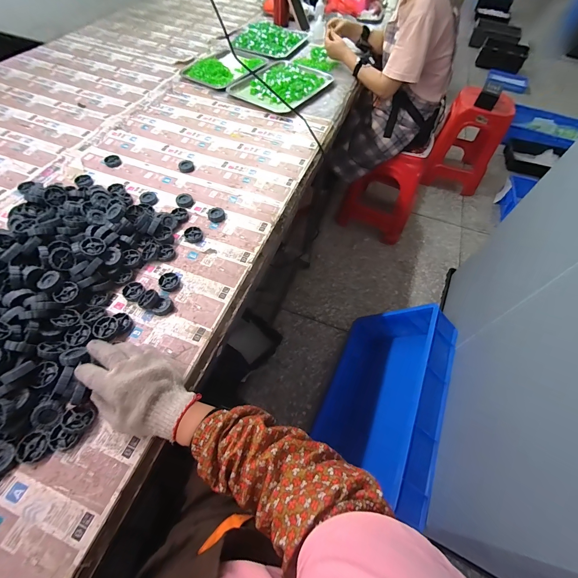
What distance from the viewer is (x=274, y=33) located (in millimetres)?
1232

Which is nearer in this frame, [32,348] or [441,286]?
[32,348]

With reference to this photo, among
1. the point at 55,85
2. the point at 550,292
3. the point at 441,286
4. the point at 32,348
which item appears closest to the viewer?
the point at 32,348

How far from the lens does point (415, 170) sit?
1364mm

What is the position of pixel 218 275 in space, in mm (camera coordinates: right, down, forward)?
(-146, -28, 600)

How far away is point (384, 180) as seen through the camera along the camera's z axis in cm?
157.3

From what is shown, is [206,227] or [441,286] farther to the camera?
[441,286]

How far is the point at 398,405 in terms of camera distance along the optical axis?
89.6 cm

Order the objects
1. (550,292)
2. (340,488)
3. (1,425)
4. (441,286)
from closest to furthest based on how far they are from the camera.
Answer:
(340,488) < (1,425) < (550,292) < (441,286)

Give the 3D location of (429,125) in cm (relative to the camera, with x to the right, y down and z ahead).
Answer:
(60.2, -70.0, 124.2)

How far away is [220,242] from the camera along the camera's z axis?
0.645 meters

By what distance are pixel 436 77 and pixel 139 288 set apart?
1.222m

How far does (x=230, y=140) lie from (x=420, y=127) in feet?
2.688

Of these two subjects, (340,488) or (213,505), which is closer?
(340,488)

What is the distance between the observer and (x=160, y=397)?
0.419 metres

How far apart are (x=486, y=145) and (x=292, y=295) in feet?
4.783

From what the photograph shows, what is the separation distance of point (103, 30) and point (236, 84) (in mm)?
852

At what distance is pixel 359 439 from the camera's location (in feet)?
3.296

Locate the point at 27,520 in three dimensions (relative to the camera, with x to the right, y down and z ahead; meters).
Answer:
(-0.338, 0.300, 0.376)

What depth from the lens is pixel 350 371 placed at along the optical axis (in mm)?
1120

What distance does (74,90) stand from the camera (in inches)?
40.56

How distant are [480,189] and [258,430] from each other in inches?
91.06

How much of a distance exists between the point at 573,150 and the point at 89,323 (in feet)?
4.243
